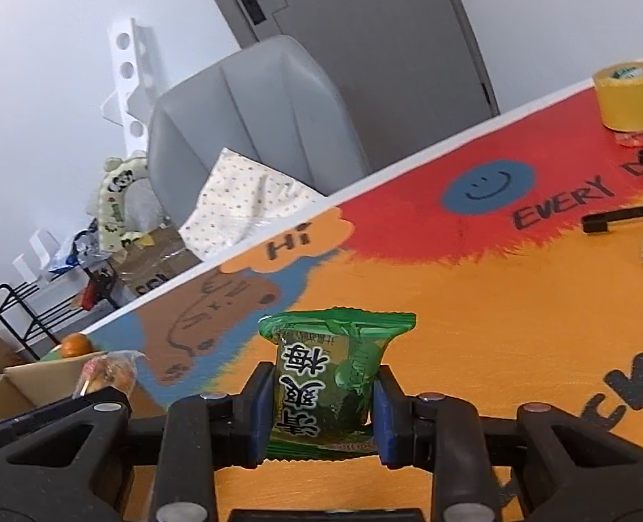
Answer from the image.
For the point at (566, 342) versus the green snack packet at (328, 380), the deeper object is the point at (566, 342).
The distance between the camera and the point at (210, 335) comes out to 46.8 centimeters.
The distance from the camera to the point at (267, 74) is 101.7 centimeters.
The point at (243, 56) lies at roughly 105.2 centimeters from the camera.
In camera coordinates, the point at (116, 130) has a depth of 186.3 centimeters.
From the look of it, the point at (584, 373) is 25.2 centimeters from the camera.
